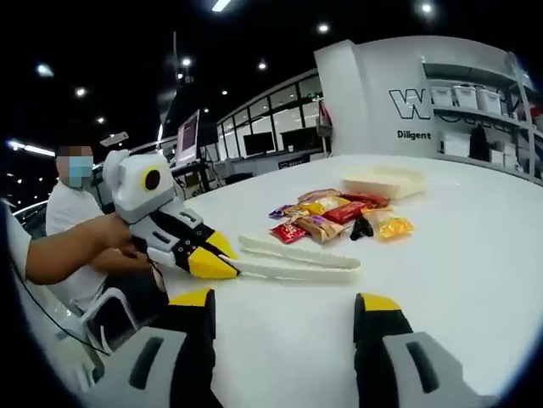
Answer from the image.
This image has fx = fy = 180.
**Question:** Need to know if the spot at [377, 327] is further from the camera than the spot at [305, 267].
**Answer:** no

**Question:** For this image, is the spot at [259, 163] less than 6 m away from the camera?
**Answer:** yes

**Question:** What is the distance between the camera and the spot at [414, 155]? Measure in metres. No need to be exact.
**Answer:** 2.00 m

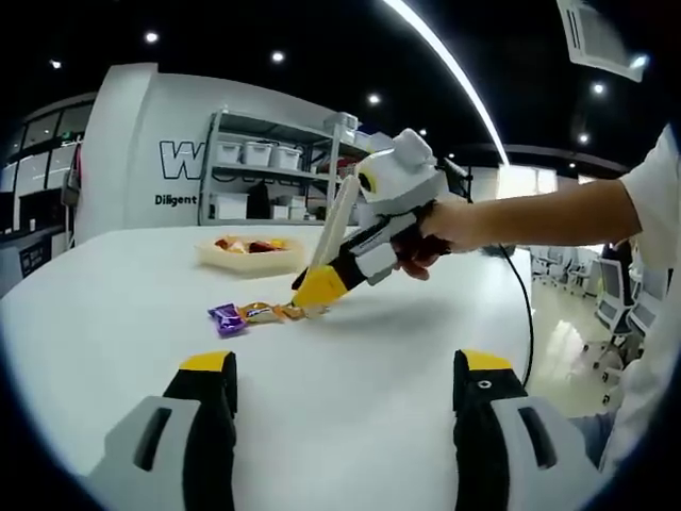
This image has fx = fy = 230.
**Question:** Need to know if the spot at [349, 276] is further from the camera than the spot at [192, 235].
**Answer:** no

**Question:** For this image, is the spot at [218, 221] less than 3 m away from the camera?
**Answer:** yes

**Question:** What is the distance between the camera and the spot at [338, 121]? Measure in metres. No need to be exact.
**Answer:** 2.54 m

